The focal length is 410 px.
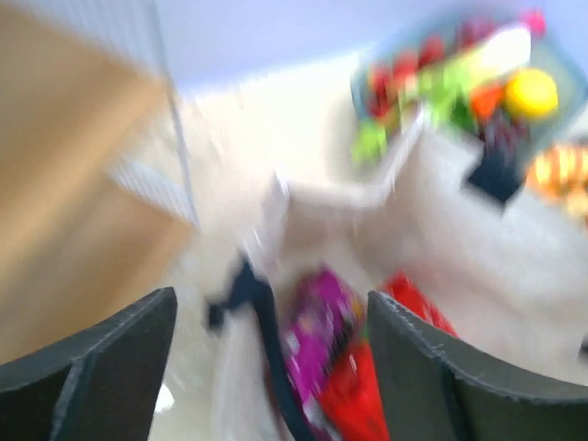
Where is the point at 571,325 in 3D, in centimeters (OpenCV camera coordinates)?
(22.6, 8.5, 32.5)

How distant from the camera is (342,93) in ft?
2.215

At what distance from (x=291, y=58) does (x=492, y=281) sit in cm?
43.0

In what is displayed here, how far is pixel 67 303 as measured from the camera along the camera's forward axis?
45.9 centimetres

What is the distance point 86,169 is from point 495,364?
270 mm

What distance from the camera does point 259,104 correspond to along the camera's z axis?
0.643m

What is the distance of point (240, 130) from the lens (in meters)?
0.615

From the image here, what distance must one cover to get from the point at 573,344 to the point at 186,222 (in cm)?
43.8

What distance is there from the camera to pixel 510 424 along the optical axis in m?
0.054

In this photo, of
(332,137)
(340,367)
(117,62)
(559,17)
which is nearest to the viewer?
(117,62)

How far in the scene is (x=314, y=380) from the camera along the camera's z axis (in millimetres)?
365

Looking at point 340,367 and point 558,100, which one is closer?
point 340,367

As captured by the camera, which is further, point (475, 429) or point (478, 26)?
point (478, 26)

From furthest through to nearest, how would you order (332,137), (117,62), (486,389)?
(332,137) → (117,62) → (486,389)

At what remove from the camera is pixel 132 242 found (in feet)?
1.648

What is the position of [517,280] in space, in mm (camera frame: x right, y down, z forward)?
(183, 49, 329)

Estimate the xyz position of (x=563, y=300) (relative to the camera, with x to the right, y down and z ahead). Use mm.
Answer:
(214, 63, 317)

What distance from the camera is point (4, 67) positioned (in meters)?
0.299

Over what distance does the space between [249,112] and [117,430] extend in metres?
0.579

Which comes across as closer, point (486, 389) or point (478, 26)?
point (486, 389)

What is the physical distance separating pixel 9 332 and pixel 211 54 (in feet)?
1.355

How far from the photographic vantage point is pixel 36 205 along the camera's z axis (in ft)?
0.839

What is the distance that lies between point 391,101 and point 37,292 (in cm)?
50.2
